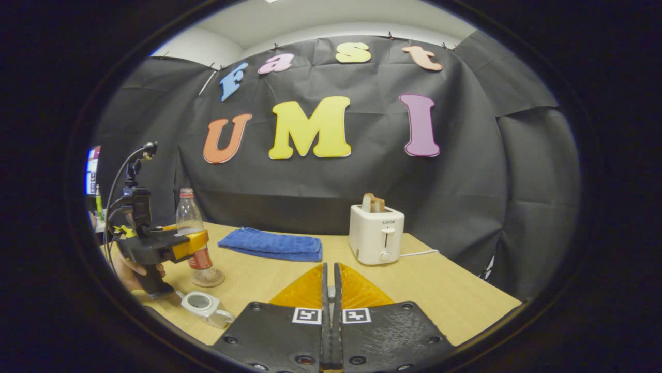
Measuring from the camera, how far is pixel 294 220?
0.66 m

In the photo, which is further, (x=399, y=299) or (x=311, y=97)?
(x=311, y=97)

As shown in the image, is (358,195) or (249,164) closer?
(358,195)

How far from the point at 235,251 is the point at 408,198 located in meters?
0.66

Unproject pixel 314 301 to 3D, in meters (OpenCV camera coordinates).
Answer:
(-0.011, 0.077, 0.080)

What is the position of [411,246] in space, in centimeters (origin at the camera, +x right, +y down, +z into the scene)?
(27.5, 22.4, 50.6)

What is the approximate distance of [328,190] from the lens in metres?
0.63

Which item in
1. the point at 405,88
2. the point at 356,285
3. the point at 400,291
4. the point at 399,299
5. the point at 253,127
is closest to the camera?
the point at 356,285

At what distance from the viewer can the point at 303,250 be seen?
461mm

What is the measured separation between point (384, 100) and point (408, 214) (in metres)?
0.54

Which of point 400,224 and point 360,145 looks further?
point 360,145

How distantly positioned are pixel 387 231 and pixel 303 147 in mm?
483

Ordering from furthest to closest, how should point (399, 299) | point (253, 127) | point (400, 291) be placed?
point (253, 127) > point (400, 291) > point (399, 299)

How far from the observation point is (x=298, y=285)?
10.0cm

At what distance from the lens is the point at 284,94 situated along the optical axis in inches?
27.12

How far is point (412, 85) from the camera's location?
1.831 feet

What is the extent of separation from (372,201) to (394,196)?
16.0cm

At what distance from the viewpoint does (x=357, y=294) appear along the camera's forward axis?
0.284 feet

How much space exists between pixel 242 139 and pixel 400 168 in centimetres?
73.2

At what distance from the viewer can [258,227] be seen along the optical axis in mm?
685

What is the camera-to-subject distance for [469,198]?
1.649 feet

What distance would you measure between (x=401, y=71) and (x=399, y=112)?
323 mm

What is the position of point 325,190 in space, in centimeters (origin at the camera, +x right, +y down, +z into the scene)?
(-2.8, 0.4, 63.2)
